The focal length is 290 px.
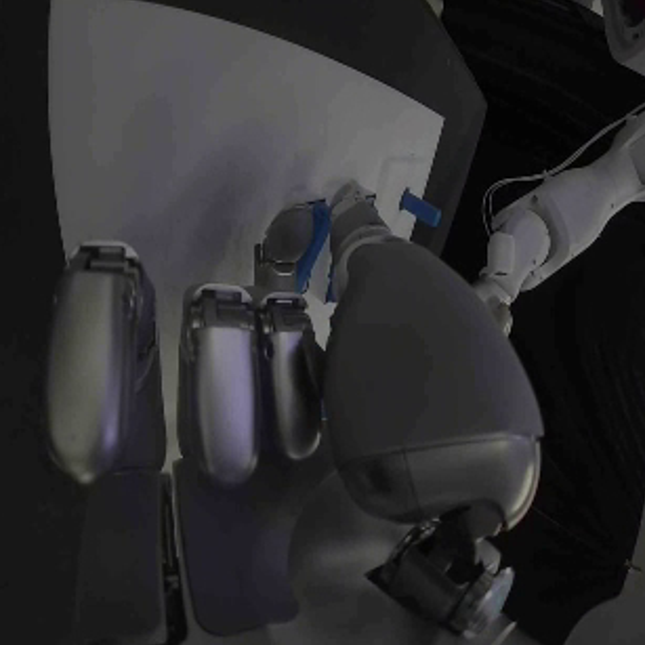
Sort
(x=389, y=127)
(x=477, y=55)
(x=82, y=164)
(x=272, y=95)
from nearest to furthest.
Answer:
(x=82, y=164), (x=272, y=95), (x=389, y=127), (x=477, y=55)

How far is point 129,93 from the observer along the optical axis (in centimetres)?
7.0

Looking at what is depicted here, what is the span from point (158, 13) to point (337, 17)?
107 millimetres

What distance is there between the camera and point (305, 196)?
0.561ft

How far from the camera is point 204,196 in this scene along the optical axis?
0.379ft

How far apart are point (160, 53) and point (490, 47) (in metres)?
1.55

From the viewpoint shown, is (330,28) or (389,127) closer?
(330,28)

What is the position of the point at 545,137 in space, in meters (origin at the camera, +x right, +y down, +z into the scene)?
(1.104, -0.666, 0.998)

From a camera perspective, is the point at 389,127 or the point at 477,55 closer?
the point at 389,127

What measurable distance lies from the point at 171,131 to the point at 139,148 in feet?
0.05

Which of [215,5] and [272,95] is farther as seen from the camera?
[272,95]

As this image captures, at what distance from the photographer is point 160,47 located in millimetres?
70

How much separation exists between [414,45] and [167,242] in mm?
248

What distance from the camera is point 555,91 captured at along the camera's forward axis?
2.839ft

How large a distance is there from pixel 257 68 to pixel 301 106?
0.04m

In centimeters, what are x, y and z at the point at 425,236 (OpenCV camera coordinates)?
(17.9, -11.5, 46.0)

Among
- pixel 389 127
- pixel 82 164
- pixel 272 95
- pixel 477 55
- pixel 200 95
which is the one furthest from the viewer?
pixel 477 55

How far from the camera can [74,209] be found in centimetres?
7.3

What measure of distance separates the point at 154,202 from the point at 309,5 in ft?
0.37

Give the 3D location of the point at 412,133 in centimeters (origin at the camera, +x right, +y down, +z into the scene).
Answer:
(9.6, -15.5, 25.8)

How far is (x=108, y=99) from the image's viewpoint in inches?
2.57

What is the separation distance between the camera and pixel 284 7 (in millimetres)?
98

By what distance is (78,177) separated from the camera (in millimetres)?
69
